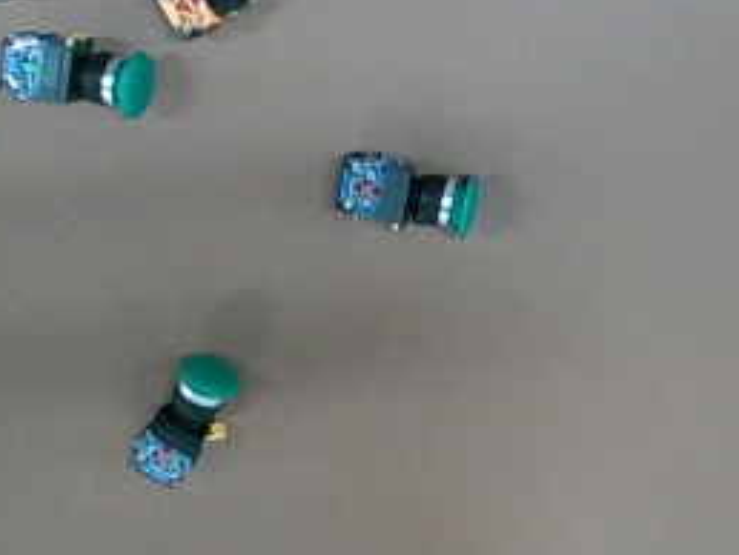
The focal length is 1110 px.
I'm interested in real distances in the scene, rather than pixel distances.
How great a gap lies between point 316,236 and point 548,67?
0.17m

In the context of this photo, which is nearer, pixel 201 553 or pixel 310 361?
pixel 310 361

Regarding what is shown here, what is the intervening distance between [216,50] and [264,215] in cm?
10.1

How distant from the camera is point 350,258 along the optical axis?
26.45 inches

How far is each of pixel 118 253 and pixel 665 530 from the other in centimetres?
37.9

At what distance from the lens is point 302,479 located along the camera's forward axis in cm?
71.5

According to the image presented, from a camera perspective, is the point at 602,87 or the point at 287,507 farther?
the point at 287,507

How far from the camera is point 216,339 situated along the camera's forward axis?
0.70m

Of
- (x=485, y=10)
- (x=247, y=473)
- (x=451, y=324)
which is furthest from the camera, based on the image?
(x=247, y=473)

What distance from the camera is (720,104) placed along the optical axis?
2.024 ft

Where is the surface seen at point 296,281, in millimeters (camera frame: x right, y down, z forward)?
(-42, 2, 680)

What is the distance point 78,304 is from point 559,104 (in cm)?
31.5

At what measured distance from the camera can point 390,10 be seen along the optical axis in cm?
62.8

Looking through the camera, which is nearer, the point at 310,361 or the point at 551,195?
the point at 551,195

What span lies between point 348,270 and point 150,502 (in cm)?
20.0

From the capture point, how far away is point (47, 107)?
67.0 cm

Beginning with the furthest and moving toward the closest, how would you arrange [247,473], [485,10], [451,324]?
[247,473] > [451,324] > [485,10]

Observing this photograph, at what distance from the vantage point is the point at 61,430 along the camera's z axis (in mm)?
727

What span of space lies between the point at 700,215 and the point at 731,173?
31mm

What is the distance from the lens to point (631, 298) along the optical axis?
0.66 m

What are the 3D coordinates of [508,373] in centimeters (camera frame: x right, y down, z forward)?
(8.6, 5.8, 67.9)

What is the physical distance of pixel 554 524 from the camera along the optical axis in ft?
2.31

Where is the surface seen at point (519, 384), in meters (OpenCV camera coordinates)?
(0.093, 0.065, 0.680)
